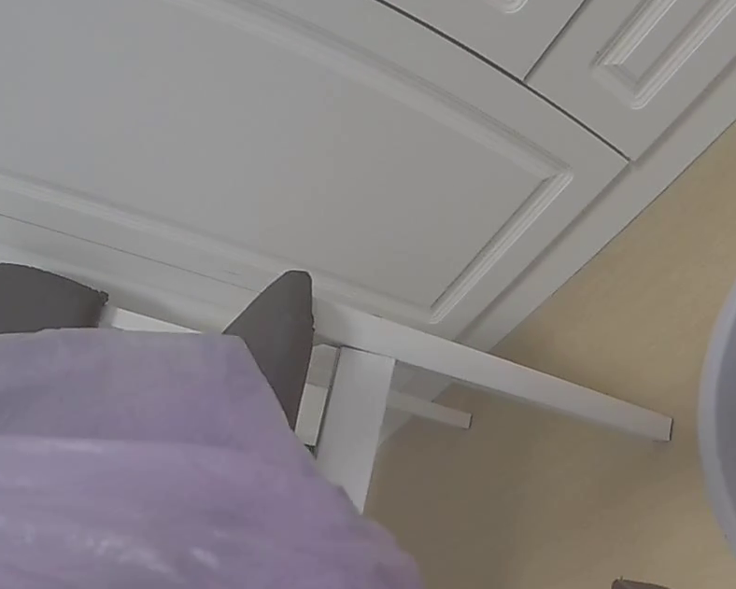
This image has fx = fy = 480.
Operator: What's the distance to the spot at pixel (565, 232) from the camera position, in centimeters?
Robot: 61.3 cm
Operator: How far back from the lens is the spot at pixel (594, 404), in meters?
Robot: 0.412 m
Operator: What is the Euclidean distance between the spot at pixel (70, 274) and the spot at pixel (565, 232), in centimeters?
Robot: 67.6 cm
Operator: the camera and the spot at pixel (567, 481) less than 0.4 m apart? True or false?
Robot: false
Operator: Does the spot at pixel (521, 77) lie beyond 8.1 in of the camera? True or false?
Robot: true
